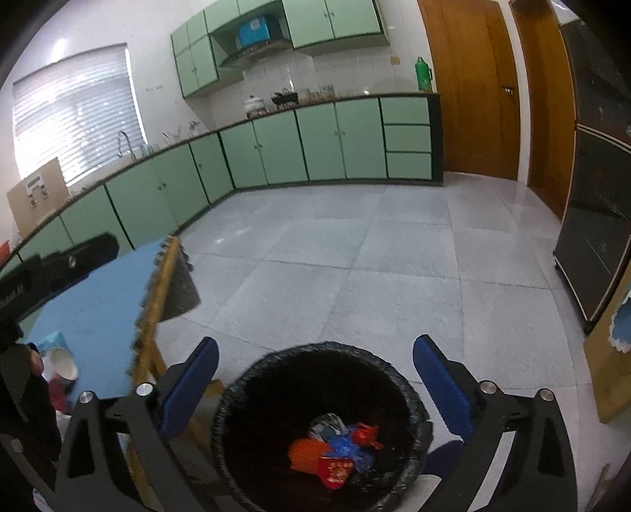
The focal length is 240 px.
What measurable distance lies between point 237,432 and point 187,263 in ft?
1.37

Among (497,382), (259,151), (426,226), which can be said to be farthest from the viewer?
(259,151)

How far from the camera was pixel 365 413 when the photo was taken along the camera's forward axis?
17.18 inches

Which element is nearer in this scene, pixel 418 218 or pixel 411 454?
pixel 411 454

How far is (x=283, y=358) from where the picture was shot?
1.390 ft

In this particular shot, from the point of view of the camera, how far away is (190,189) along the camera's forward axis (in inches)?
77.90

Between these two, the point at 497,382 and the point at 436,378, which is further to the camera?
the point at 497,382

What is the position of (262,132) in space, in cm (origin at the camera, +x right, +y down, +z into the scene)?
(-50.8, -128.8, 199.8)

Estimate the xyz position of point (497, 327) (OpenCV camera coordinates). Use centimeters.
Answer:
(65.0, 21.5, 66.8)

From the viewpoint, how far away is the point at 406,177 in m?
1.80

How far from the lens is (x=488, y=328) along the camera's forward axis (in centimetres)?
67.8

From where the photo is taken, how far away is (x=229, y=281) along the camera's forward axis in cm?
119.5

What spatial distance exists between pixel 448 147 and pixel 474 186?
1.719 ft

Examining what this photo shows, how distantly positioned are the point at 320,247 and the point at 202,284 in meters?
0.67

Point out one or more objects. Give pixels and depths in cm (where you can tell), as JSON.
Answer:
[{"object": "bin", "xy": [237, 390], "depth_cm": 37.9}, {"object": "white cup", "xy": [61, 362]}]

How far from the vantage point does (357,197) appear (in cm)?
177.9

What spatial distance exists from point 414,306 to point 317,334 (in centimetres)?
37.5

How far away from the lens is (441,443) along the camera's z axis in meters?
0.44
